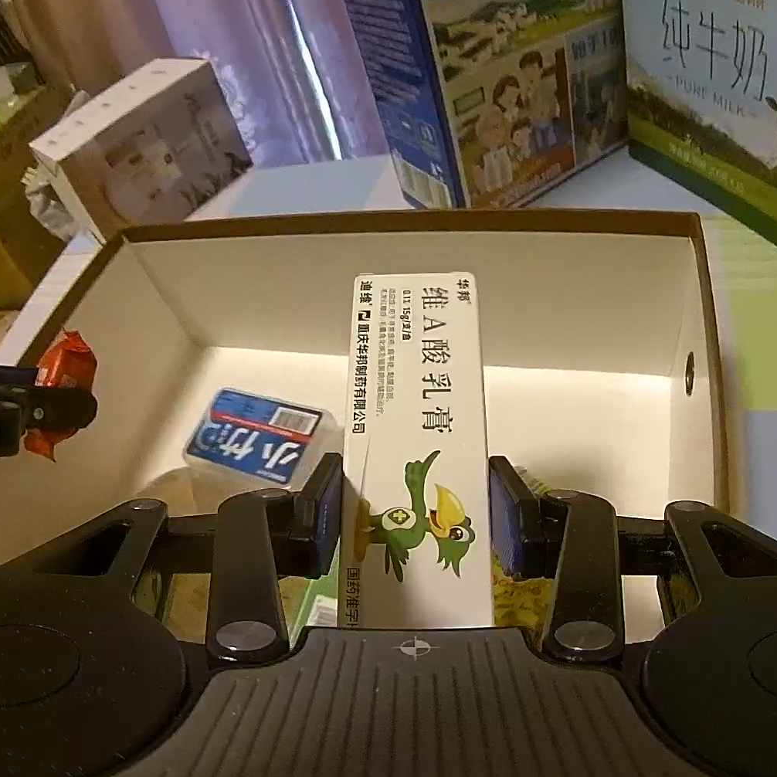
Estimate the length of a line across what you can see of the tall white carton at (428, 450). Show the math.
Real span ≈ 3.4 cm
Edge pixels: (345, 452), (488, 449)
Span in the image = √((488 − 345)² + (452 − 449)²) = 143 px
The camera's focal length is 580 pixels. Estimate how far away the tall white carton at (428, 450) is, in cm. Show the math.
Depth = focal length × real span ÷ span in the image = 580 × 3.4 ÷ 143 = 13.8 cm
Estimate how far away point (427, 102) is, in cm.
35.2
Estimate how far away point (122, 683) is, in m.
0.045
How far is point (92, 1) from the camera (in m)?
1.227
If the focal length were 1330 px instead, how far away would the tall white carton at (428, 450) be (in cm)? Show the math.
Depth = focal length × real span ÷ span in the image = 1330 × 3.4 ÷ 143 = 31.6 cm
